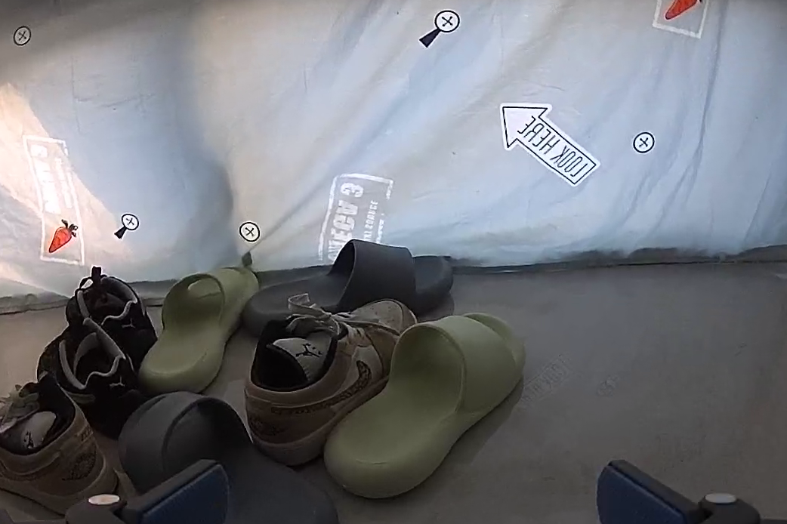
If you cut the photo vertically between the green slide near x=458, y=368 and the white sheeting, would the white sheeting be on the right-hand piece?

no

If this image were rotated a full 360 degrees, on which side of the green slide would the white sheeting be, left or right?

left

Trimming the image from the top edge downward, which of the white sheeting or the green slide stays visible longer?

the green slide

